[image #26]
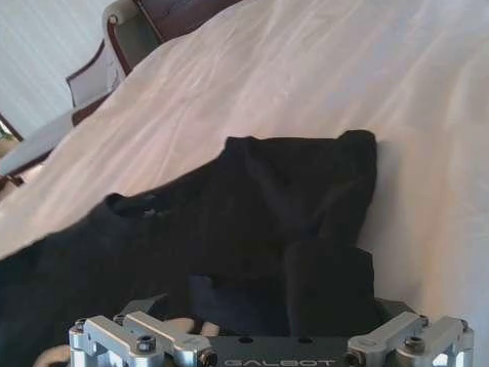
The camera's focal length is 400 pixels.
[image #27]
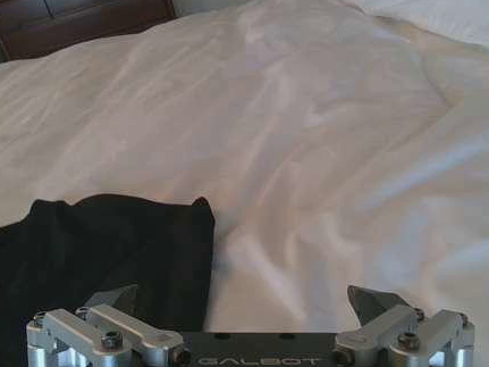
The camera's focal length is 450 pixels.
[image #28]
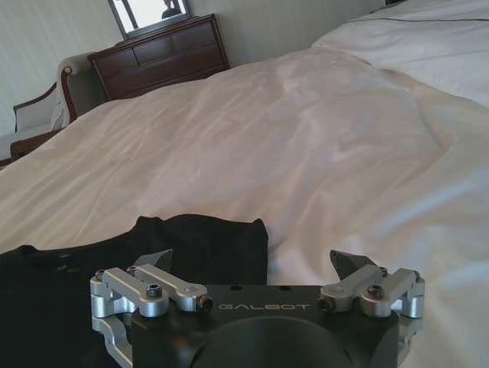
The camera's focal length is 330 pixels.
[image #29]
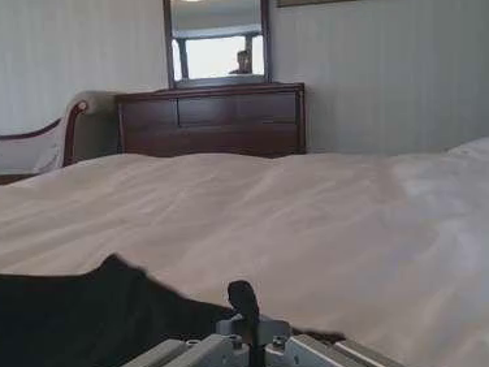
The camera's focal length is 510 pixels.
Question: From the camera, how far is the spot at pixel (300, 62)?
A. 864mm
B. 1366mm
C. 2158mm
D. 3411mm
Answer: D

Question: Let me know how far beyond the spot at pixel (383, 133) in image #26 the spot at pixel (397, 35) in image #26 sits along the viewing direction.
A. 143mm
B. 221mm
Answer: A

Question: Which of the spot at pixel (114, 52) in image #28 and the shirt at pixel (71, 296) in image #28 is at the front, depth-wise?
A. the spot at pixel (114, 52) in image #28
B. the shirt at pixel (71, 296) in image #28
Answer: B

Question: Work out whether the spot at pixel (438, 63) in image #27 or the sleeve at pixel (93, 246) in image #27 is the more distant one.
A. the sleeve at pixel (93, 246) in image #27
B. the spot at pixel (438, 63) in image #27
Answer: B

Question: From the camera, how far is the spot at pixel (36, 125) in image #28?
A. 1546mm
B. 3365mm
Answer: B

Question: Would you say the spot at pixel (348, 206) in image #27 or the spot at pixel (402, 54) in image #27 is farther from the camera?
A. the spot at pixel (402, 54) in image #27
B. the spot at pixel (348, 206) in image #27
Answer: A

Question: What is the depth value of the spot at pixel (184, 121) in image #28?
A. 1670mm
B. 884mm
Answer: B

